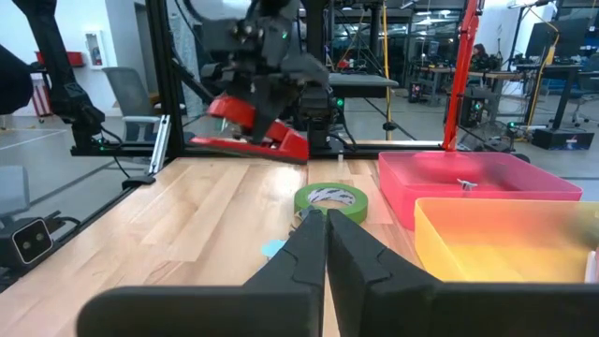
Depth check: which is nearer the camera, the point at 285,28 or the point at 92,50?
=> The point at 285,28.
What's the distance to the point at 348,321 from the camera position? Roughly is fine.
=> 7cm.
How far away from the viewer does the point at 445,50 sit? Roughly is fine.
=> 513cm.
